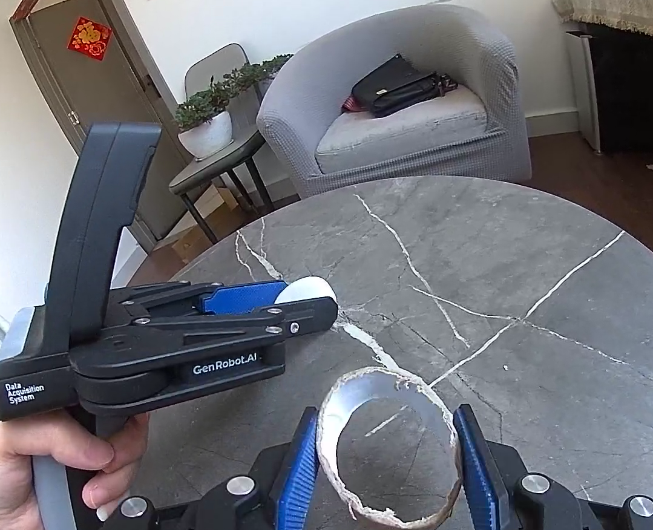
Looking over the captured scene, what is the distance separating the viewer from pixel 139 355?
11.1cm

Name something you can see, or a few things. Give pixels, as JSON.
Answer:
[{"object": "empty brown cardboard tape ring", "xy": [388, 454]}]

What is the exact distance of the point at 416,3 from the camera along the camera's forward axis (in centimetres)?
114.8

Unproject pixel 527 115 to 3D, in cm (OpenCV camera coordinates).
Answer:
(80.7, -66.7, 131.4)

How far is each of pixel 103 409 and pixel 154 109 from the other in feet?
9.565

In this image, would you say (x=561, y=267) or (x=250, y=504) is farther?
(x=561, y=267)

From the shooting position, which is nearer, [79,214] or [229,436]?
[79,214]

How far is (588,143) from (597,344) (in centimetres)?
148.4

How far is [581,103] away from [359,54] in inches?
34.17

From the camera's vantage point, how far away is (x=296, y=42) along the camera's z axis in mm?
1347

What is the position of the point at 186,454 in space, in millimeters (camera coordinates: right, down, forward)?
(-86, 105, 184)

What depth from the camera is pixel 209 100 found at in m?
1.194

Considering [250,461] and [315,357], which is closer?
[250,461]

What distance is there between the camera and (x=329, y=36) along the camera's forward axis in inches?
48.06

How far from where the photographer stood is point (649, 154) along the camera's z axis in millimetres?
964

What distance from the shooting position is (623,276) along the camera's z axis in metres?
0.143

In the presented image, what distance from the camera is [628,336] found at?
120 millimetres

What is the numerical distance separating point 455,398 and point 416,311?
5.8cm
